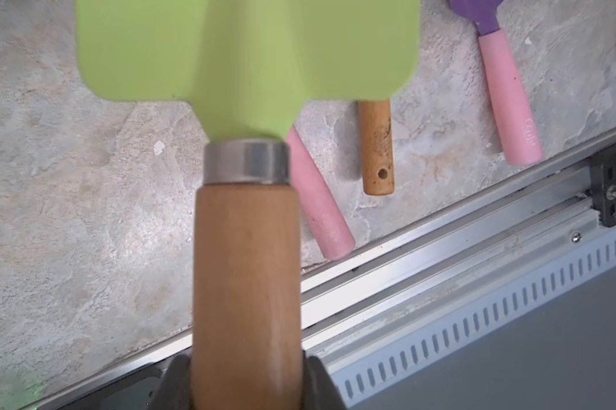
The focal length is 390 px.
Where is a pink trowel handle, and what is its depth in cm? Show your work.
Position in the image: (512, 113)
Edges: (491, 32), (526, 164)
Apparent span = sqrt((526 - 491)**2 + (164 - 32)**2) = 137 px
True span ~ 10.1 cm
Depth = focal length * true span / apparent span = 390 * 10.1 / 137 = 28.8 cm
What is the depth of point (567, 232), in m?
0.37
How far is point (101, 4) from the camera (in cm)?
8.3
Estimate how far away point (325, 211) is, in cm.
27.2
